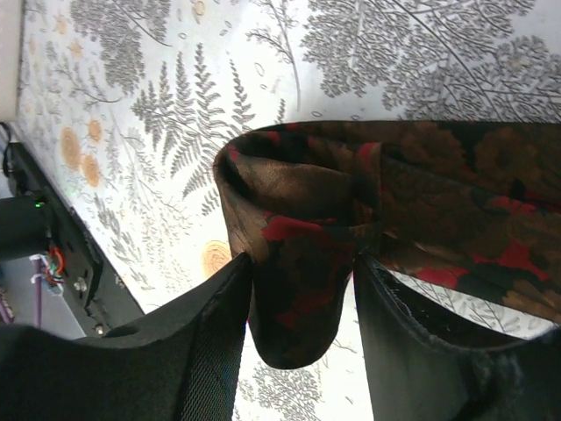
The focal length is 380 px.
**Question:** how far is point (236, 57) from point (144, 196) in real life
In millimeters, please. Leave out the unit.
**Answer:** 141

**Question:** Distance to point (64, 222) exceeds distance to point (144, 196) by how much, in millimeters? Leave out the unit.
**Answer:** 88

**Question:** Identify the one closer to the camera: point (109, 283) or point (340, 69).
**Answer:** point (340, 69)

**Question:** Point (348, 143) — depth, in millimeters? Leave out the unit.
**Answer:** 168

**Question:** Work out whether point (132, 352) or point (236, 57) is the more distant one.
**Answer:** point (236, 57)

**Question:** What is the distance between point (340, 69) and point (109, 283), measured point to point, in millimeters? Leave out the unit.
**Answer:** 304

